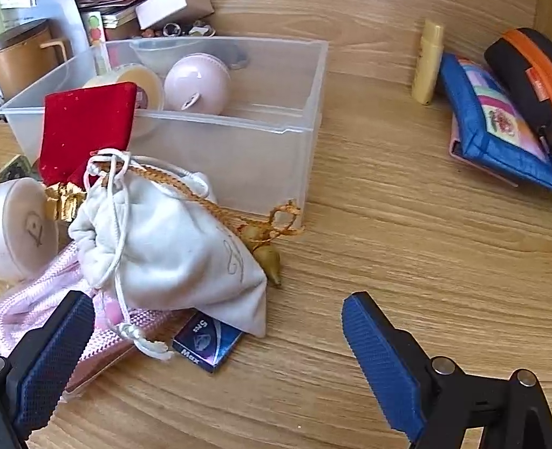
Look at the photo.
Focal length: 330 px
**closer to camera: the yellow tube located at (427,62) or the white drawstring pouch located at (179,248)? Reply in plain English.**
That's the white drawstring pouch.

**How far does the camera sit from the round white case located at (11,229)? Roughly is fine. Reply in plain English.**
Looks like 14 cm.

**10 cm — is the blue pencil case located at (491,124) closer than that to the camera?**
No.

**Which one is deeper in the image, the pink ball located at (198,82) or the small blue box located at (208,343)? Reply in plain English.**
That would be the pink ball.

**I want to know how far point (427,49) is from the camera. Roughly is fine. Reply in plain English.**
31 cm.

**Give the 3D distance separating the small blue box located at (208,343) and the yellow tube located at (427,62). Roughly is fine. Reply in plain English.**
Looks like 36 cm.

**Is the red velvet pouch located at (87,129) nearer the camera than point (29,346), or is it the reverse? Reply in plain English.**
Looks like point (29,346).

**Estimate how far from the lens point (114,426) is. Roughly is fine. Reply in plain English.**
Depth: 13 cm.

